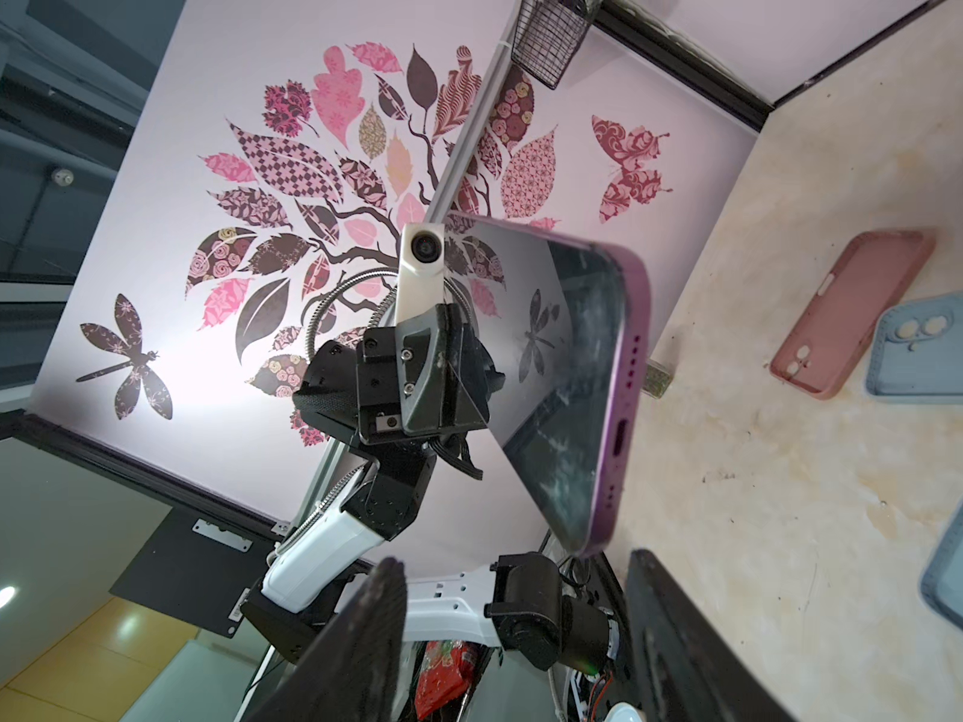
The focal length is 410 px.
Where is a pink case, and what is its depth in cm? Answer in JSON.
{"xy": [877, 266], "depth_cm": 35.7}
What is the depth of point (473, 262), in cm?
15.9
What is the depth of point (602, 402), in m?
0.081
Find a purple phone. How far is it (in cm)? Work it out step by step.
Location: (560, 294)
Opposite edges: (535, 501), (549, 232)
Apparent span = sqrt((549 - 535)^2 + (501 - 232)^2) = 269 px
Real span ≈ 6.8 cm
Distance from the camera = focal length * real span / apparent span = 410 * 6.8 / 269 = 10.4 cm
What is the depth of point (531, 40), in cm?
66.6
